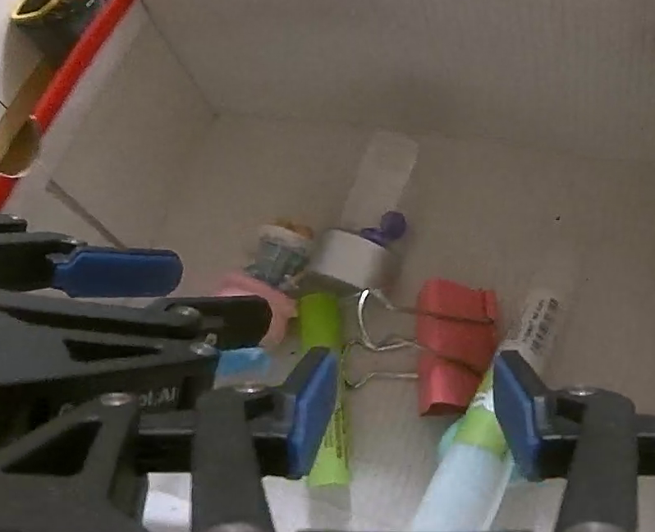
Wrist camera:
Camera distance of the surface at (561, 7)? Roughly is fine.
roughly 19 cm
I'd like the distance from the camera to the surface at (444, 190). Roughly is fine.
roughly 28 cm
Quick one: the surface at (223, 107) nearer the lens than the surface at (603, 166)?
nope
I'd like the distance from the camera to the surface at (17, 257). Roughly is fine.
roughly 19 cm
What's the camera's distance to the surface at (611, 512)? Roughly is fine.
roughly 6 cm
The surface at (223, 107) to the surface at (611, 512), how far? Roughly is fine.
roughly 32 cm
the depth at the surface at (611, 181)? Roughly is fine.
roughly 25 cm
